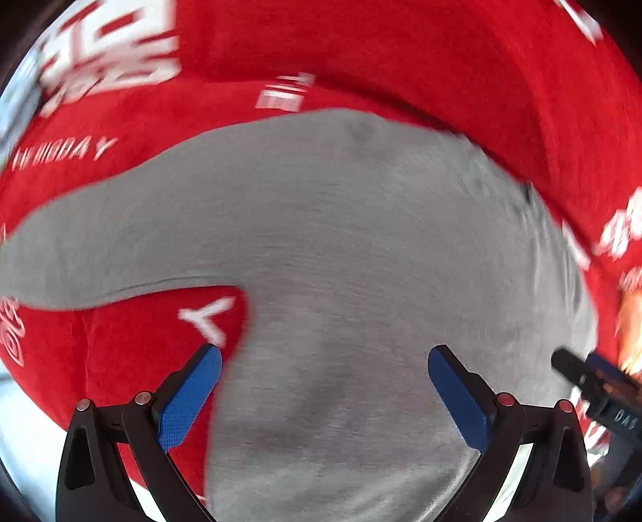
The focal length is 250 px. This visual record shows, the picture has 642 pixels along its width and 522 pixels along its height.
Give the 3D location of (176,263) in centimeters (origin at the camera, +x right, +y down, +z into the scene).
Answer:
(-10.0, -0.7, 14.8)

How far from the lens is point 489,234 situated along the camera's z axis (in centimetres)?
17.6

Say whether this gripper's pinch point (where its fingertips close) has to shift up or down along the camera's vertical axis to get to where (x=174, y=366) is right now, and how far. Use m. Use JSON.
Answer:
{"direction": "down", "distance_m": 0.028}

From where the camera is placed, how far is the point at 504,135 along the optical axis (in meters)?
0.162

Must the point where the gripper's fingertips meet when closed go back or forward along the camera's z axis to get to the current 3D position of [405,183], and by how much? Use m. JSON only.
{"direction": "forward", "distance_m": 0.036}

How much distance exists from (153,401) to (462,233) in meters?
0.211

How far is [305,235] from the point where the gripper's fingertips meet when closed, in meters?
0.064

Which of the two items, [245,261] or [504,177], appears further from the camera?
[504,177]

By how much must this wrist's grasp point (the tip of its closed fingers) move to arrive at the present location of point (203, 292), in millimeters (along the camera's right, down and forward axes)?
(-78, -22, 17)

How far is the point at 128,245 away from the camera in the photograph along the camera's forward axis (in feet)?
0.498

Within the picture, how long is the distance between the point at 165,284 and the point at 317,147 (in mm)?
144

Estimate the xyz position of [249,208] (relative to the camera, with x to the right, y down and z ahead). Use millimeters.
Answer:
(-47, -42, 152)

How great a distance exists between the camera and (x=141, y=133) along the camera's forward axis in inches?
7.21

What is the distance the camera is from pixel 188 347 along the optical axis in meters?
0.142

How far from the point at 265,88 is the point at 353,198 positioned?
0.164 m

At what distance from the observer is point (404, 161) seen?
0.172 meters

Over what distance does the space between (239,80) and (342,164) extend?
0.581 ft

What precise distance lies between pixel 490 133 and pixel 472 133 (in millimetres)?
21

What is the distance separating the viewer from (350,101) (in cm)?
19.7

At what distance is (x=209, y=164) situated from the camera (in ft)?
0.524

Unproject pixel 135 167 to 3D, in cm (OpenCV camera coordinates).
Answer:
(-18.1, -10.2, 17.0)

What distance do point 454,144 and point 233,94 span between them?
228 millimetres

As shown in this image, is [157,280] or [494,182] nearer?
[157,280]

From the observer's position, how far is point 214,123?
0.618 ft
